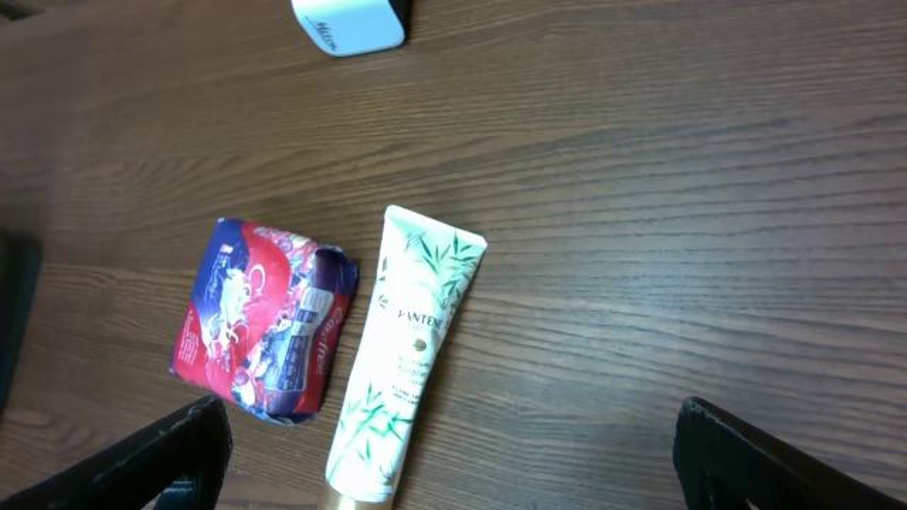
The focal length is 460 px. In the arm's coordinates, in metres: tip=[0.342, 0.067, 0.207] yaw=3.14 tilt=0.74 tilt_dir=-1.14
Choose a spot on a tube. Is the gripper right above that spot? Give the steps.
Tube: pixel (430, 257)
Where the gripper would land: (573, 379)
Gap right in the image ≈ -0.083 m
Gap up in the image ≈ 0.079 m
Image right, in the arm's axes = (cos(yaw), sin(yaw)) = (cos(3.14), sin(3.14)) = (-1.000, 0.002)
Image up, in the arm's axes = (-sin(yaw), cos(yaw)) = (-0.002, -1.000)
Move = gap right × image right + gap up × image up = -0.083 × (-1.000, 0.002) + 0.079 × (-0.002, -1.000) = (0.083, -0.079) m
Target = tip + move = (0.342, 0.067) + (0.083, -0.079) = (0.425, -0.012) m
Distance to move = √(0.083² + (-0.079)²) = 0.115 m
Lined up (within 0.02 m)? 0.115 ≥ 0.02, so no
